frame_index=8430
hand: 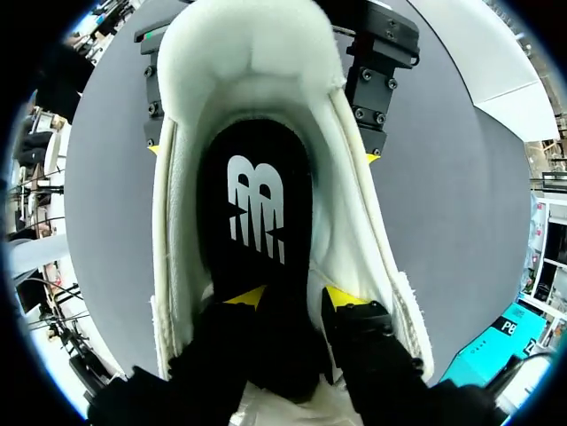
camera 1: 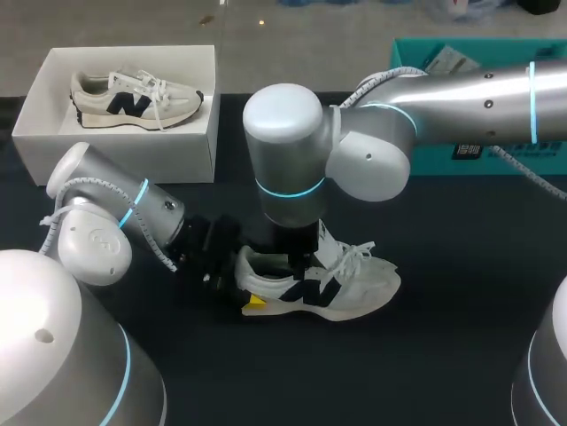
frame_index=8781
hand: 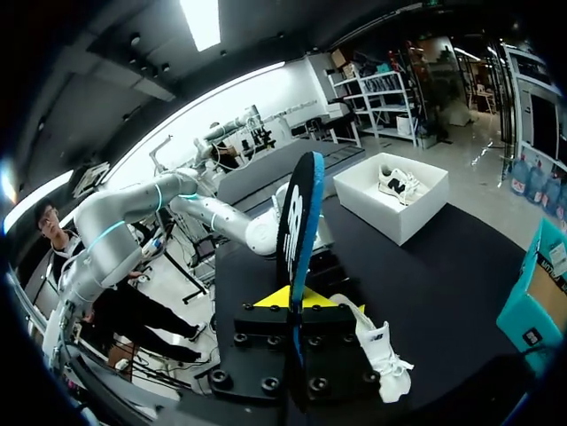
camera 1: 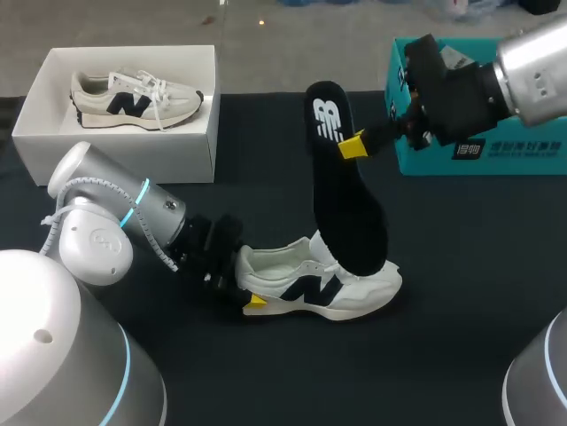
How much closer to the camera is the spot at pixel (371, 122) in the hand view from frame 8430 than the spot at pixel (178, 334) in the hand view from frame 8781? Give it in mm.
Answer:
1077
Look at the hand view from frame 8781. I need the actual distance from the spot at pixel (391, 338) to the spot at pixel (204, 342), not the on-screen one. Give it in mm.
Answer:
1688
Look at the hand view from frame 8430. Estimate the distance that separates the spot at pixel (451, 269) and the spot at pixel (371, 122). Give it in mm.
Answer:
185
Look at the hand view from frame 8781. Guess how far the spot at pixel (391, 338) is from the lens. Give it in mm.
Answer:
329
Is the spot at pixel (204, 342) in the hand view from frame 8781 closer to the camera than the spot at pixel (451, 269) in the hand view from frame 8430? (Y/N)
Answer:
N.
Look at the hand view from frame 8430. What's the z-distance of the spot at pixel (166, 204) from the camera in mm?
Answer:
51
